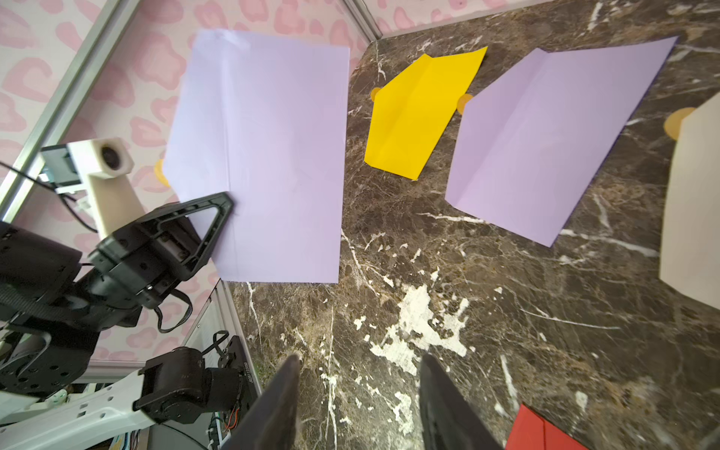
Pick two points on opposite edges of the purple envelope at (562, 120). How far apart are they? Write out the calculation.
True size ≈ 14.6 cm
Opposite edges: (497, 80), (609, 149)
Apparent size = √((609 - 497)² + (149 - 80)²) = 132 px
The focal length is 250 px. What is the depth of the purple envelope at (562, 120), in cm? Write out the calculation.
Distance from the camera = focal length · true size / apparent size = 250 · 14.6 / 132 = 27.7 cm
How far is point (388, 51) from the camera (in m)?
0.579
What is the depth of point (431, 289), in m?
0.307
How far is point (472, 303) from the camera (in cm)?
27.2
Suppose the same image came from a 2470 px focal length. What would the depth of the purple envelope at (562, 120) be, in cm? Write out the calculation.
Distance from the camera = focal length · true size / apparent size = 2470 · 14.6 / 132 = 273.2 cm
